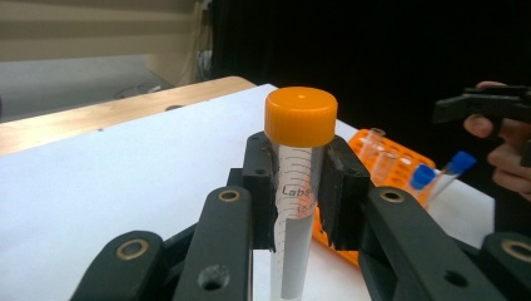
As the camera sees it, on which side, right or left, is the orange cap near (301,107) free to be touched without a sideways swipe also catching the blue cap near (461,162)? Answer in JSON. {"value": "left"}
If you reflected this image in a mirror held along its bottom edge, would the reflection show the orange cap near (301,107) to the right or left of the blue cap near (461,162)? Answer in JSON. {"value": "left"}
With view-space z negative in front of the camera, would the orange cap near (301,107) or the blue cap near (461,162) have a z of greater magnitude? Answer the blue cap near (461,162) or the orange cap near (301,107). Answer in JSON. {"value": "the blue cap"}
